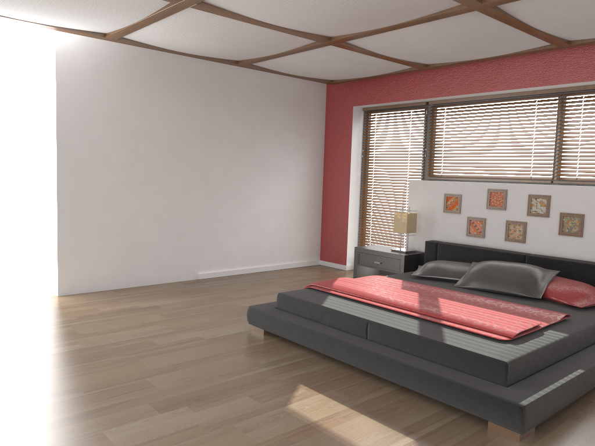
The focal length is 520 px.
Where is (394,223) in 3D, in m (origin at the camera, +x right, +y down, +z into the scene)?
(1.05, 0.00, 5.59)

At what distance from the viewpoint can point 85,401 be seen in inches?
106

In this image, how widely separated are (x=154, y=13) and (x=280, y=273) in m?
3.43

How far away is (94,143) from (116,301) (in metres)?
1.53

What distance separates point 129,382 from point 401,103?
4.47 metres

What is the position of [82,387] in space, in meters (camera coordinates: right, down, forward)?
(-1.19, 0.91, 2.86)

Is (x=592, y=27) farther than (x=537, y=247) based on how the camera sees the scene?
No

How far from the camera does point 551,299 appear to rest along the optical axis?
12.9 ft

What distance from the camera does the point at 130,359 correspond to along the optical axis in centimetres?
330

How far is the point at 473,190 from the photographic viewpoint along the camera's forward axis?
17.0ft

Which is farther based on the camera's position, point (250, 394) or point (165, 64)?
point (165, 64)

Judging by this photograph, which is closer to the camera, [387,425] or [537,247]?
[387,425]

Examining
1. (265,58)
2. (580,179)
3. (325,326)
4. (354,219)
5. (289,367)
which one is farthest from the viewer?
(354,219)

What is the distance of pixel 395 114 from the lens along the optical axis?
6312mm

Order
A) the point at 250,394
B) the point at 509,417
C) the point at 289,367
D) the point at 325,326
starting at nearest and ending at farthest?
1. the point at 509,417
2. the point at 250,394
3. the point at 289,367
4. the point at 325,326

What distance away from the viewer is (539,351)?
9.24 ft

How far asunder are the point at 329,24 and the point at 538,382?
9.10ft

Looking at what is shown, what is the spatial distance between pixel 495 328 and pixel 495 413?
0.67m

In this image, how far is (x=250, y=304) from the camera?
15.8 feet

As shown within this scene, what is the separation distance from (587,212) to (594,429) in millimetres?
2370

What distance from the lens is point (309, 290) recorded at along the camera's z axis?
4.06 metres

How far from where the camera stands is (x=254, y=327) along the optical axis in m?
3.97

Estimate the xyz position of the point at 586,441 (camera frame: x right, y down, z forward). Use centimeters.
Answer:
(137, 104, 244)
